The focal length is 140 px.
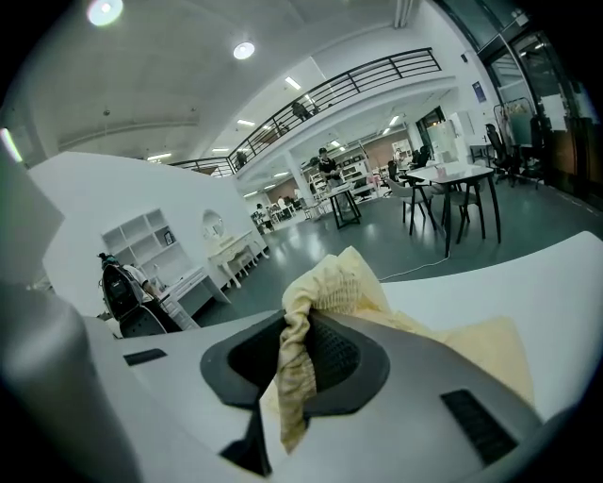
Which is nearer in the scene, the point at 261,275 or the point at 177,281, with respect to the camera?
the point at 177,281

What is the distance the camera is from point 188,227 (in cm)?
220.1

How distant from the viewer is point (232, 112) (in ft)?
13.63

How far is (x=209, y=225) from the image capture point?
261.5 cm

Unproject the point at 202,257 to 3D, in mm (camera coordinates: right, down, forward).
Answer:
(-1780, 336, 2311)

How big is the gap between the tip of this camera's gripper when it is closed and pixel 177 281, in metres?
2.40

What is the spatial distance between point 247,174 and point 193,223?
3544mm

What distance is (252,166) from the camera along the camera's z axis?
480.7cm

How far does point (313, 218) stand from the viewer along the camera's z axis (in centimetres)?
468.1

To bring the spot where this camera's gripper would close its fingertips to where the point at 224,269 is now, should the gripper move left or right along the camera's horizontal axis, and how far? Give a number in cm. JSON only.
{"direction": "left", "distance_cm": 135.5}

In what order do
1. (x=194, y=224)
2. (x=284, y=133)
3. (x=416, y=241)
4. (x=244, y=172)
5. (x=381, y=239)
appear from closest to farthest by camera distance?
1. (x=416, y=241)
2. (x=381, y=239)
3. (x=194, y=224)
4. (x=284, y=133)
5. (x=244, y=172)

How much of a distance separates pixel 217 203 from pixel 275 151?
8.891ft

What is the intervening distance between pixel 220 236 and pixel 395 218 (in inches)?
135.26

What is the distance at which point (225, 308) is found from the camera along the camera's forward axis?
6.667 feet

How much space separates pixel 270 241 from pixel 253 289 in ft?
7.93

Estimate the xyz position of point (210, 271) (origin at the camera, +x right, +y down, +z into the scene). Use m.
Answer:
(-1.664, 0.610, 2.394)

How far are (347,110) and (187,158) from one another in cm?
769.6

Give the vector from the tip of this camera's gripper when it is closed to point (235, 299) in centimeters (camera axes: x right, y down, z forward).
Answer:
(-106.8, 96.4, 206.0)

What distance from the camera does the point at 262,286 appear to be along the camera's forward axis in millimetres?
2213

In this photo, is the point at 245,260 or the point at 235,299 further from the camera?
the point at 245,260

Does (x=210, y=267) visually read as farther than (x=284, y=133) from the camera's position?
No

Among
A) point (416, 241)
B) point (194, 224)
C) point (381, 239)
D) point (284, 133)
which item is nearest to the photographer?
point (416, 241)

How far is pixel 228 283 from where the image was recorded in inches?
104.63

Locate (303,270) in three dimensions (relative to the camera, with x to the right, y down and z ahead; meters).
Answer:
(0.069, 0.483, 2.149)

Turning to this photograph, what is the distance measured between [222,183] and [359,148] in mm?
4079

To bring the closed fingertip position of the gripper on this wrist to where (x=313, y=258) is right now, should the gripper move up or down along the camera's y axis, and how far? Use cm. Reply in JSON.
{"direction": "down", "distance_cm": 26.9}

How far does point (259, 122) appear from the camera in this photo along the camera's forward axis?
245.42 inches
